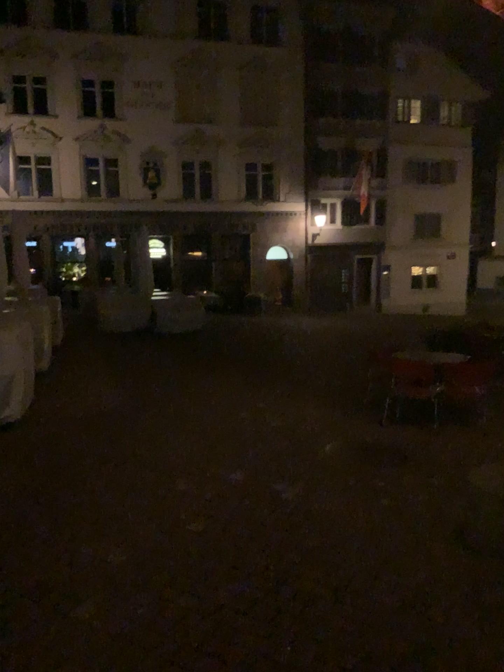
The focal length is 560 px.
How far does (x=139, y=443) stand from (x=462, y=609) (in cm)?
296

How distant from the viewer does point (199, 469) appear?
4.33 meters

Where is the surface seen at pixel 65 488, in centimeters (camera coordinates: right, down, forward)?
(-127, 110, 385)

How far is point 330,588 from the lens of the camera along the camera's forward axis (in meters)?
2.79

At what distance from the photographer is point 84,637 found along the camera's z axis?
2322 millimetres

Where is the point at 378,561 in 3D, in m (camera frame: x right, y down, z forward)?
(0.70, 1.28, 3.07)

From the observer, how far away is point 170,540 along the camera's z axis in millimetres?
3182

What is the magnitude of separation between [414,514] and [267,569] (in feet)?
4.17

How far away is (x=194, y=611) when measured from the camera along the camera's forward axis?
253 centimetres

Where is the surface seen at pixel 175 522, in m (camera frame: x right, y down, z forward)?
(-0.46, 1.18, 3.42)

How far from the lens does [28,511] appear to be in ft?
11.4

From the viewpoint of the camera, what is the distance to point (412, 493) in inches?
160

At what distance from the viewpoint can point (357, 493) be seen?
4035mm

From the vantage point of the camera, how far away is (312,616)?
8.33ft
